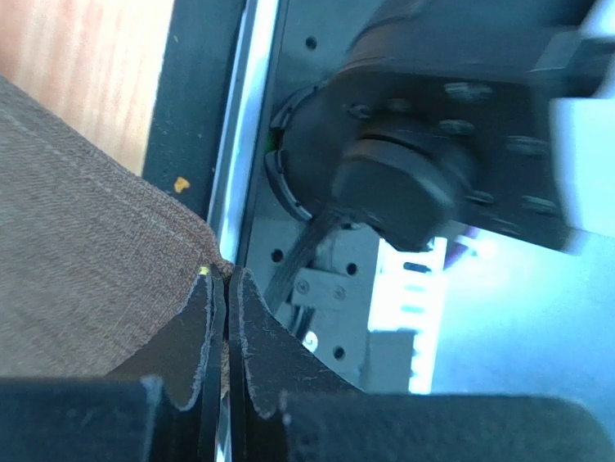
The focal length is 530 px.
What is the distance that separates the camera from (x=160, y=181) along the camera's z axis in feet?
0.815

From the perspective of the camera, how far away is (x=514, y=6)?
12.5 cm

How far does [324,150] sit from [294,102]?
0.051 metres

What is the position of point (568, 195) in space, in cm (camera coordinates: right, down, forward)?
(6.0, -0.8, 13.2)

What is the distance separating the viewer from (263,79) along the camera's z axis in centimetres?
25.6

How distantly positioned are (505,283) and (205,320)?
0.262 metres

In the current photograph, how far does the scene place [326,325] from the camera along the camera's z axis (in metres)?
0.262

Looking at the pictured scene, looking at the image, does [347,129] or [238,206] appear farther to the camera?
[238,206]

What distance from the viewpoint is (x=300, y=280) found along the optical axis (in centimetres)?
25.4

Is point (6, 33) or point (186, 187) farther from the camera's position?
point (186, 187)

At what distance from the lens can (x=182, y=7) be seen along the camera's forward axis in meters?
0.253

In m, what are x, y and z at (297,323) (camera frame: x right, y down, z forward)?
(-0.006, 0.044, 0.256)

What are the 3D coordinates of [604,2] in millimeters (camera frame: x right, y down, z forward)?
(62, -48, 119)

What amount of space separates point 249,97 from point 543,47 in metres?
0.160

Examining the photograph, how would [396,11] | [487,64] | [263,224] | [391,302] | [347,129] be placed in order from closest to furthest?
[487,64]
[396,11]
[347,129]
[263,224]
[391,302]

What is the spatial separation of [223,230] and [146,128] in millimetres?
59

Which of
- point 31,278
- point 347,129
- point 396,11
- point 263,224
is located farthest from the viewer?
point 263,224

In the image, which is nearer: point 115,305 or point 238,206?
point 115,305

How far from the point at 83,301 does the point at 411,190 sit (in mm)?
140

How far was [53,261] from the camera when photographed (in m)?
0.202

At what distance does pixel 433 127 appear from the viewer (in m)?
0.140

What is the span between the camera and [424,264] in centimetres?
29.9

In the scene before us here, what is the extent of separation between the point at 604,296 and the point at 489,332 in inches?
3.85
